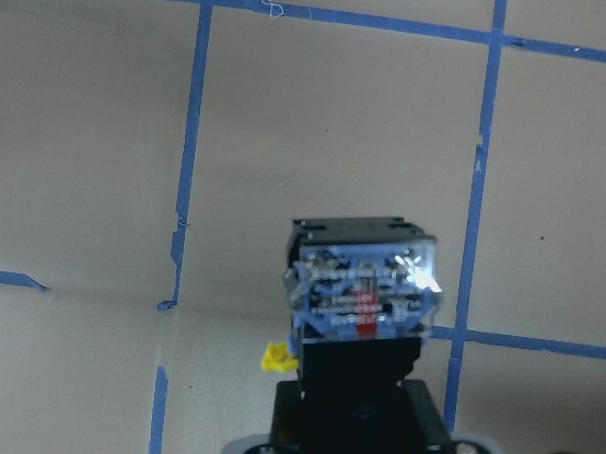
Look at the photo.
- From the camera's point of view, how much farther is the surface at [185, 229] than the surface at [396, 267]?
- 29.7 cm.
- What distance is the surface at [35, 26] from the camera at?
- 41.4 cm.
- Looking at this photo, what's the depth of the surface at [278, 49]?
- 41.7 cm.
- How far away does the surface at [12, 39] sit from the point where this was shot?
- 41.4 cm.
